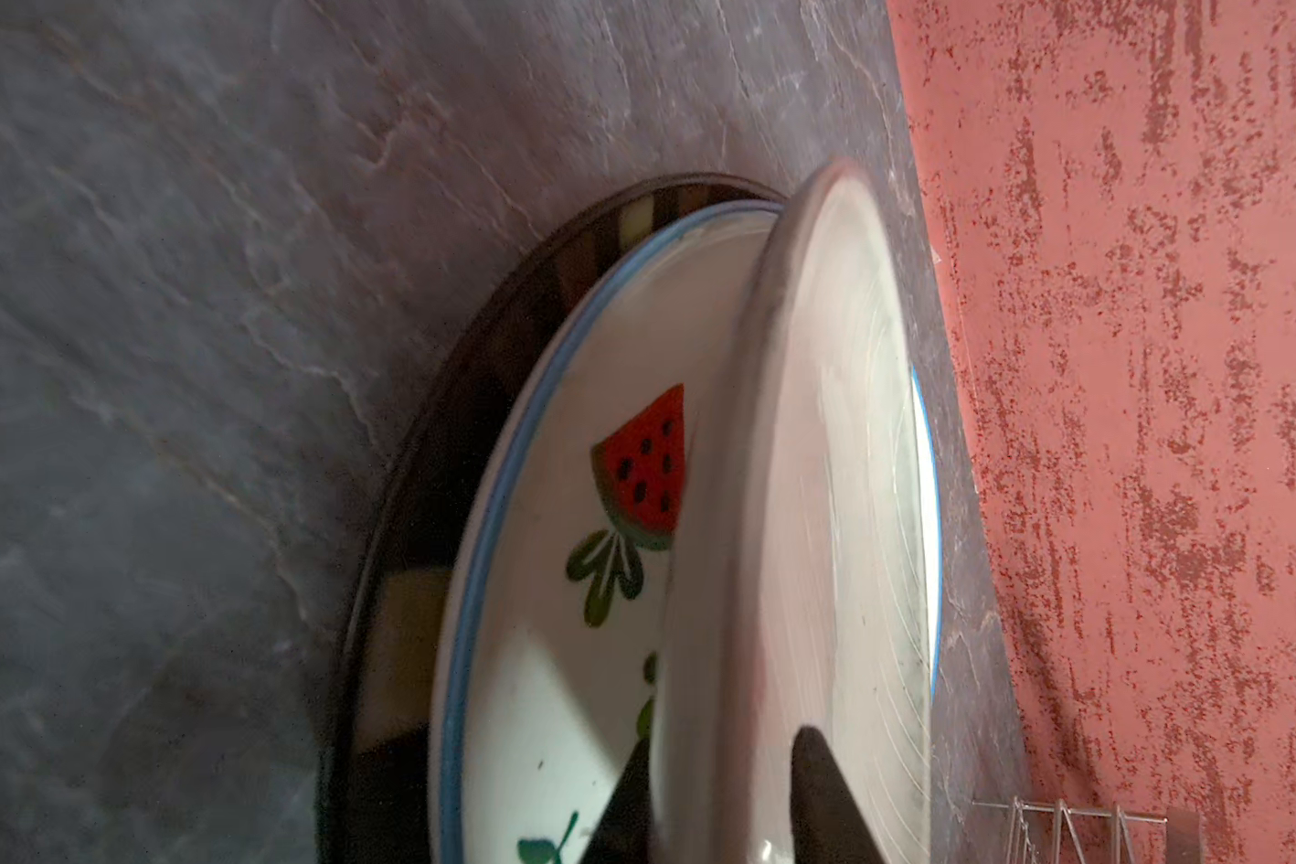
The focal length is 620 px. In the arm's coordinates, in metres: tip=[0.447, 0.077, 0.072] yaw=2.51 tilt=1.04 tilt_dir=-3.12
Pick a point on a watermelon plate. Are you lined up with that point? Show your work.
Watermelon plate: at (565, 630)
Where the gripper would land, going straight down: (558, 713)
Gap right in the image ≈ 0.001 m
Gap up in the image ≈ 0.014 m
Image right, in the arm's axes = (cos(yaw), sin(yaw)) = (cos(2.51), sin(2.51)) = (-0.807, 0.590)
Image up, in the arm's axes = (-sin(yaw), cos(yaw)) = (-0.590, -0.807)
Move = gap right · image right + gap up · image up = 0.001 · (-0.807, 0.590) + 0.014 · (-0.590, -0.807) = (-0.009, -0.011) m
Target = tip + move = (0.447, 0.077) + (-0.009, -0.011) = (0.438, 0.066) m
Length of the move = √((-0.009)² + (-0.011)²) = 0.014 m
Lined up (within 0.02 m)? 0.014 < 0.02, so yes
